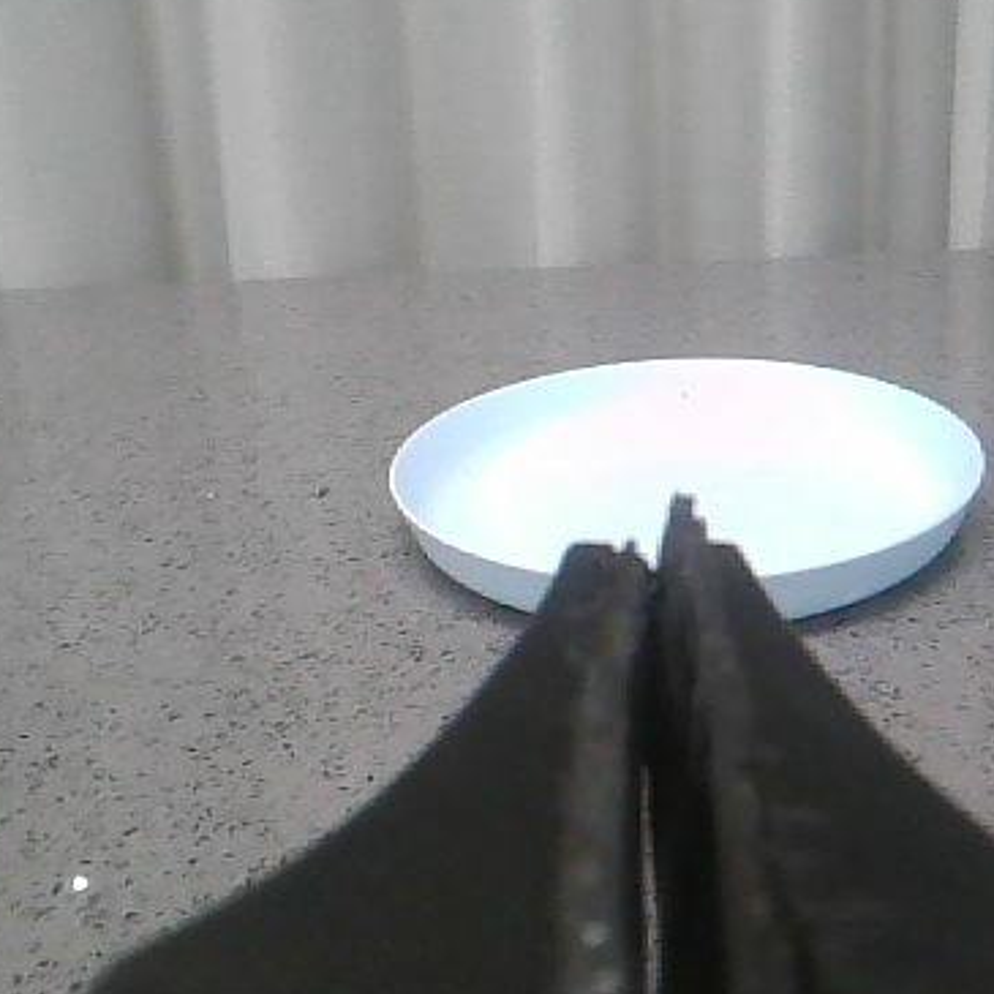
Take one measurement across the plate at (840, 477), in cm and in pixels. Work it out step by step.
Physical span ≈ 17.7 cm
Edges: (390, 477), (973, 494)
Apparent span = sqrt((973 - 390)^2 + (494 - 477)^2) = 583 px
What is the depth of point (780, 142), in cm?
75.2
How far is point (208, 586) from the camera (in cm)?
39.0
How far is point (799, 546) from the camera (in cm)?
40.2
